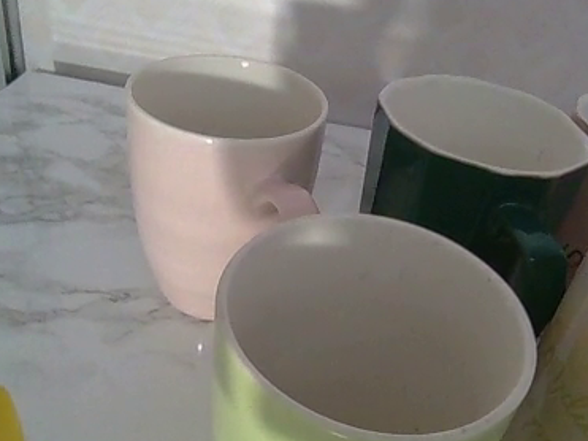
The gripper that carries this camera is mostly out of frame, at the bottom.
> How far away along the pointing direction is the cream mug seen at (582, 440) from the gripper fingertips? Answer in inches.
About 1.9 inches.
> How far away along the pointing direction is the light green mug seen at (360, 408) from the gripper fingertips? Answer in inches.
About 3.8 inches.
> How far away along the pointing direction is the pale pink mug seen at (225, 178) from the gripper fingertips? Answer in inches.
About 5.4 inches.
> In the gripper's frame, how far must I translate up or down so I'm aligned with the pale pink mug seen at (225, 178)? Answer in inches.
In the tool frame, the vertical correction needed to align with the pale pink mug seen at (225, 178) is 0.9 inches down.
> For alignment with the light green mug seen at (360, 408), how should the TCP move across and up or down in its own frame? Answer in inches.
You'd move 0.4 inches to the right and 3.7 inches down.
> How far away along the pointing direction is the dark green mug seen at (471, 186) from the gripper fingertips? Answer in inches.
About 5.0 inches.
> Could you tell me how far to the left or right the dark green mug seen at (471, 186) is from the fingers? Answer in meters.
Should be 0.047 meters to the right.
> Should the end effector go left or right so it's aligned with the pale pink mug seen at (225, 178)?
Left, no doubt.
